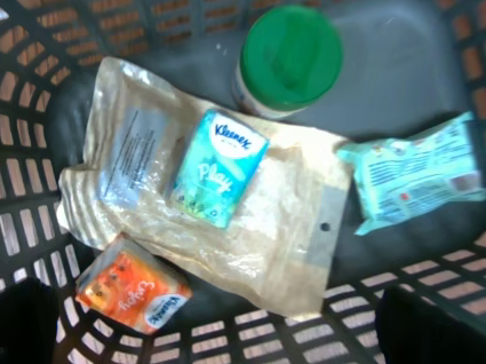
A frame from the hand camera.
**If the gripper kept going straight, would its path pass within 0.5 in of the small teal foil-wrapped packet located at (228, 147)? Yes or no?**
No.

**Could you work out how the small teal foil-wrapped packet located at (228, 147) must move to reach the green-lidded jar located at (292, 57), in terms of the camera's left/right, up/down and forward/back? I need it in inches.**
1.6 in right, then 2.2 in up, then 0.9 in back.

